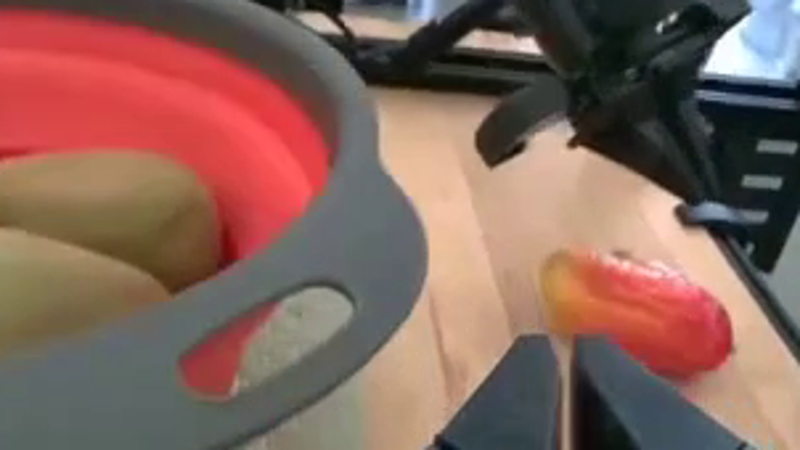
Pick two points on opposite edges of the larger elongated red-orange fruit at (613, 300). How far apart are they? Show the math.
Physical size ≈ 12.1 cm
Edge pixels: (540, 272), (733, 347)
Size in the image = √((733 − 540)² + (347 − 272)²) = 207 px
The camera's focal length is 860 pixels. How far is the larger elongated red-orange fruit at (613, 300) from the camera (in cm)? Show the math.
Distance = focal length × physical size / size in the image = 860 × 12.1 / 207 = 50.3 cm
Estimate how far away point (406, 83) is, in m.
0.804
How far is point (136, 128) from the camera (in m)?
0.266
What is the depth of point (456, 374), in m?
0.484
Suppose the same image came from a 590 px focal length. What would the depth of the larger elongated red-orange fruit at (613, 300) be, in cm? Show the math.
Distance = focal length × physical size / size in the image = 590 × 12.1 / 207 = 34.5 cm
